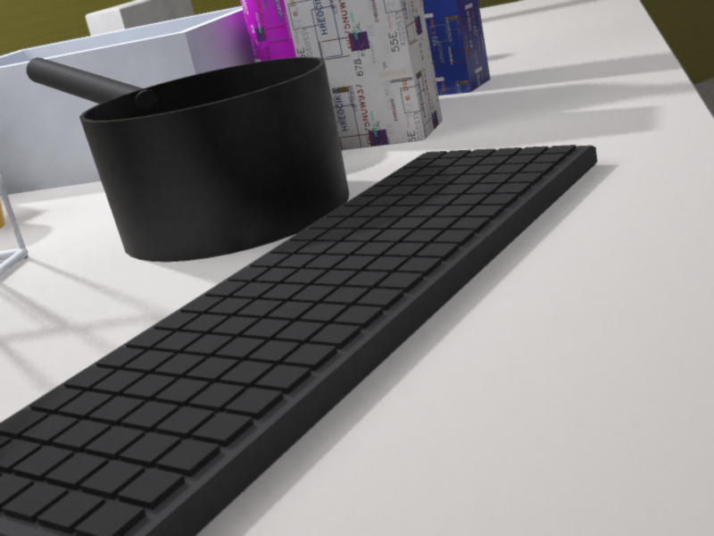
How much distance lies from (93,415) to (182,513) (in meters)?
0.088

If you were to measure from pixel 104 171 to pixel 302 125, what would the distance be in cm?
13.3

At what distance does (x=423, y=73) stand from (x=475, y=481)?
528mm

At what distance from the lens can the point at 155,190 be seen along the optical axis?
0.580 metres

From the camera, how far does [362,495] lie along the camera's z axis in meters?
0.312

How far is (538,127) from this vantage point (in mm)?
734

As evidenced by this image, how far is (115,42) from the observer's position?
1.033 metres

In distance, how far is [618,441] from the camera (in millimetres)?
311

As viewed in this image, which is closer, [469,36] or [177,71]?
[177,71]

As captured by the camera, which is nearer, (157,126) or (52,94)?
(157,126)

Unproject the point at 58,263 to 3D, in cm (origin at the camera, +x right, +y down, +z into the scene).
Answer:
(-20.9, -0.3, 65.1)

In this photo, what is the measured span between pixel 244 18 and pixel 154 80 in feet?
0.499

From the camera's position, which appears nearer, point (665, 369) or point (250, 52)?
point (665, 369)

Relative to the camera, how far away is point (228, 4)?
131.67 inches

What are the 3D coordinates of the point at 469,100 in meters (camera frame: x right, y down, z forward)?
(0.108, -0.160, 0.886)

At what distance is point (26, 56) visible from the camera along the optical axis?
106.6cm

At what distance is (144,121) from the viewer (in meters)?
0.562

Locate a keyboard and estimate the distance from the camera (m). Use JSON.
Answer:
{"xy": [266, 350], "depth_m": 0.397}
